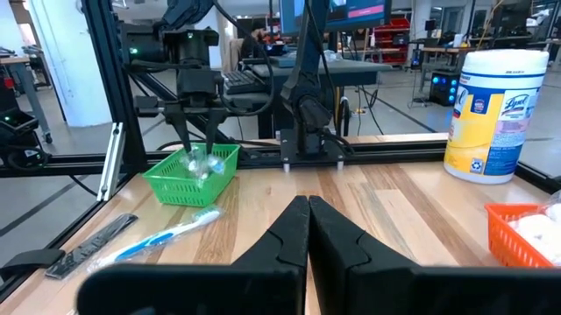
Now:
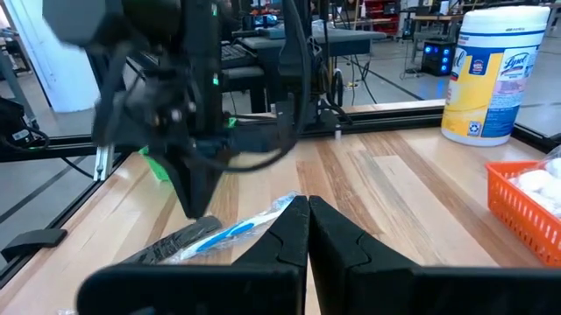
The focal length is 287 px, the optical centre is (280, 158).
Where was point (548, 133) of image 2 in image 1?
[552, 173]
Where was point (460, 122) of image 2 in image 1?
[462, 158]
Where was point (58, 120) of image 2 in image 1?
[71, 134]
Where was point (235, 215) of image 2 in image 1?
[233, 243]
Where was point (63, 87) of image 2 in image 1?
[79, 103]
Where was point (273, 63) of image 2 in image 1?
[280, 91]
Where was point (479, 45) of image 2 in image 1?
[479, 85]
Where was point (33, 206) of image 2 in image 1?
[38, 218]
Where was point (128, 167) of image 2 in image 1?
[131, 188]
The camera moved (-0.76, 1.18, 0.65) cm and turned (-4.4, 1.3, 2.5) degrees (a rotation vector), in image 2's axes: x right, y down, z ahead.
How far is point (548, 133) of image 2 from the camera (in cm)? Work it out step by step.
In image 1: (552, 173)
Lens distortion: small
Without the rotation = (552, 173) rotated by (4.4, -1.3, -2.5) degrees = (540, 139)
Shift in x = 540 - 548 = -8 px, too small to triangulate
Estimated depth ~ 47.3 cm
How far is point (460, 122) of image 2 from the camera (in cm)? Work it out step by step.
In image 1: (462, 158)
Lens distortion: small
Without the rotation = (462, 158) rotated by (4.4, -1.3, -2.5) degrees = (453, 128)
Shift in x = 453 - 460 = -7 px, too small to triangulate
Estimated depth ~ 49.5 cm
